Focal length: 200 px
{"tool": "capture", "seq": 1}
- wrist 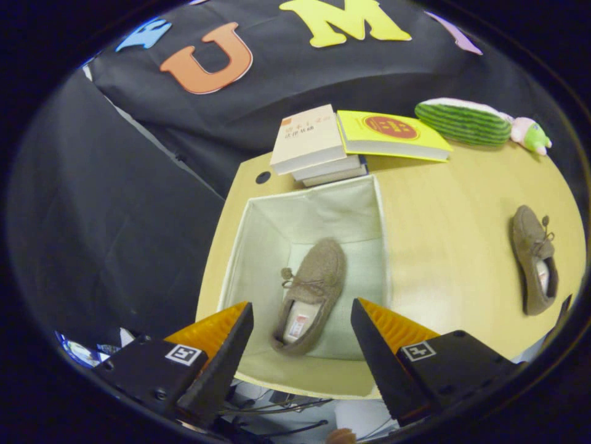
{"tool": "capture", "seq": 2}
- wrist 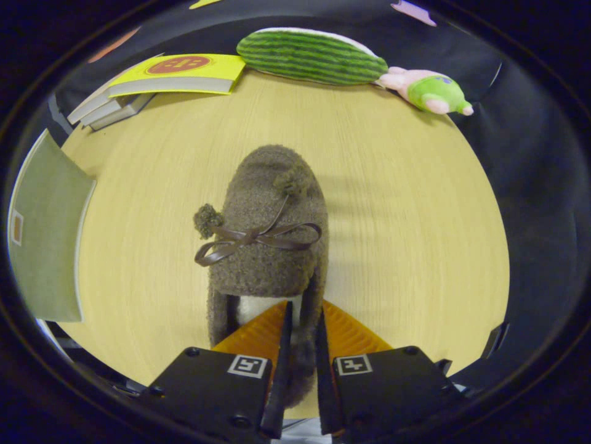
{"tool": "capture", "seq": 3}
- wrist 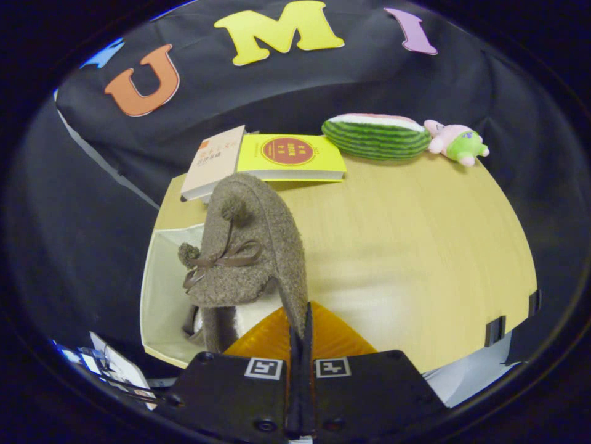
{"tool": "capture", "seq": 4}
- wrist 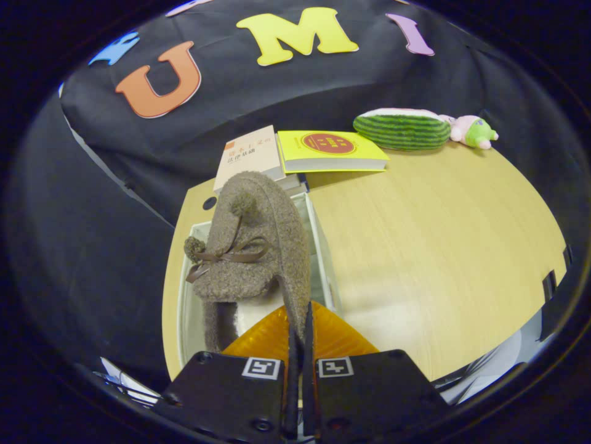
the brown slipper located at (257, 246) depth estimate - 12.9 cm
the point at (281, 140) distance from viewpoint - 45.8 cm
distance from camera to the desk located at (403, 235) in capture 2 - 19.8 cm
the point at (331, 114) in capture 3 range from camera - 59.7 cm
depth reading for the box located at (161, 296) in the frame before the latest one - 30.9 cm
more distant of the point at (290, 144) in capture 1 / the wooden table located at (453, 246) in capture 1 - the point at (290, 144) in capture 1
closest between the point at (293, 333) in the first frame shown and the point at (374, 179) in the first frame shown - the point at (374, 179) in the first frame shown
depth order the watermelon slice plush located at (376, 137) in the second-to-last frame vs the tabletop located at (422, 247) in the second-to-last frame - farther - the watermelon slice plush
